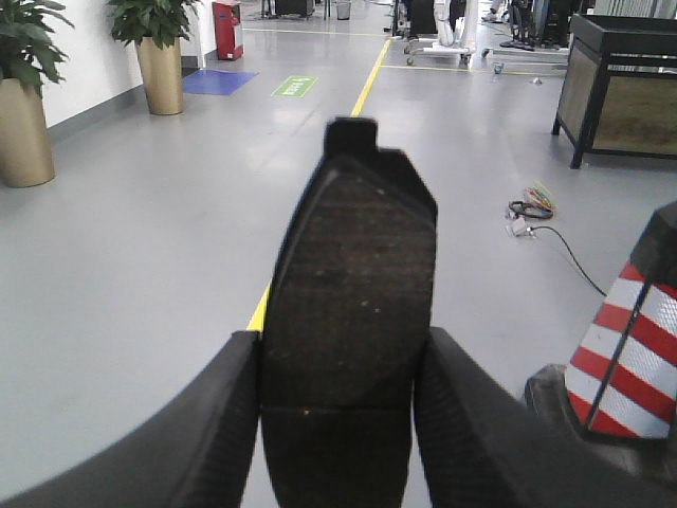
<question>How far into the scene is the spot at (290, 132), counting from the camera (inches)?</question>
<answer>Approximately 135.6 inches.</answer>
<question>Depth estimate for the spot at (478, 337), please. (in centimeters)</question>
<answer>Approximately 171.5 centimeters.</answer>
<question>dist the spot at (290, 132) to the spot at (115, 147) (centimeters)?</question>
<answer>Approximately 107.5 centimeters.</answer>
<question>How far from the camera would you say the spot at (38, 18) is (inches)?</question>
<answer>Approximately 97.9 inches.</answer>
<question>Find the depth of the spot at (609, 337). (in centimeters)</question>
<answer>Approximately 122.9 centimeters.</answer>
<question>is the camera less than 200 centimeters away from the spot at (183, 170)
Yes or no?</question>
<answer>No.</answer>
